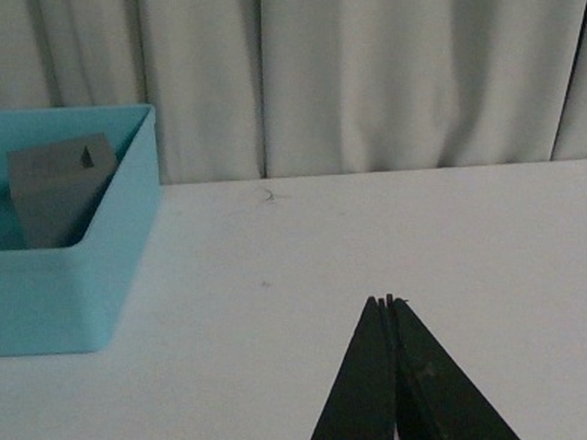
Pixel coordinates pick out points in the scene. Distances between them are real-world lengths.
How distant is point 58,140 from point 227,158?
0.171 m

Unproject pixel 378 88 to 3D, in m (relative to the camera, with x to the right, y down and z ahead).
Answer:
(0.088, -0.137, 0.613)

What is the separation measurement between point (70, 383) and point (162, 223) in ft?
0.645

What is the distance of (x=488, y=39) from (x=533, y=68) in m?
0.059

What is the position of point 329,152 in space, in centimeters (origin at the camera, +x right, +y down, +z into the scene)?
(4.0, -7.3, 64.8)

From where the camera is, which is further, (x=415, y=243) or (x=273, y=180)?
(x=273, y=180)

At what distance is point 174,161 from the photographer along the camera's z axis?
643 mm

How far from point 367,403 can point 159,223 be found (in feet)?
1.789

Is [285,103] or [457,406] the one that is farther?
[285,103]

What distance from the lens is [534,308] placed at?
19.10 inches

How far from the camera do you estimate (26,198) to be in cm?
49.7

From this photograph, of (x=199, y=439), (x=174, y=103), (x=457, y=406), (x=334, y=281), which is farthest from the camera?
(x=174, y=103)

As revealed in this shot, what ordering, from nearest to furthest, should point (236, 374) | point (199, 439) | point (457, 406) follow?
point (457, 406)
point (199, 439)
point (236, 374)

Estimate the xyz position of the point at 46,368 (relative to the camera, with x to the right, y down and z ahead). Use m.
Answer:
(-0.182, 0.109, 0.456)

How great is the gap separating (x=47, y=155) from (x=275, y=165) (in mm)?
231

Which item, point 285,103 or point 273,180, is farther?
point 273,180

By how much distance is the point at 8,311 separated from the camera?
0.432 m

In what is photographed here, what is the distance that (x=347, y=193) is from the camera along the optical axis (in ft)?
2.075

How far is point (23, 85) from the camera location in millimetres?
585

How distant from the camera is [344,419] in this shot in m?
0.072

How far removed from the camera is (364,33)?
0.572 meters

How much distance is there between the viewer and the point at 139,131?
21.47 inches

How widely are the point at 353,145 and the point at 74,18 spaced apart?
0.999 feet
